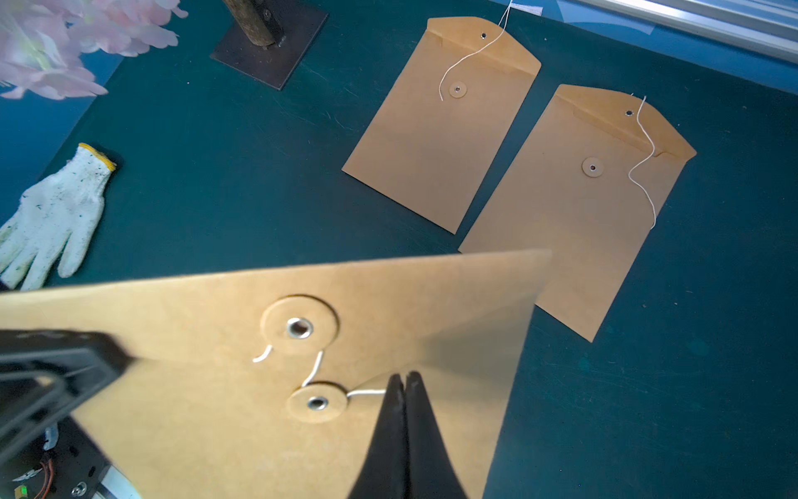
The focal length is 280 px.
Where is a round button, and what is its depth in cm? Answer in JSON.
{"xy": [317, 402], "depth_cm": 11.0}
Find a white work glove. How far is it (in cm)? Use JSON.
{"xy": [67, 226], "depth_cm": 40.7}
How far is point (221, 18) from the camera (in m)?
0.476
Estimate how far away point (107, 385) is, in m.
0.094
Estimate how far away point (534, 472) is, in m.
0.289
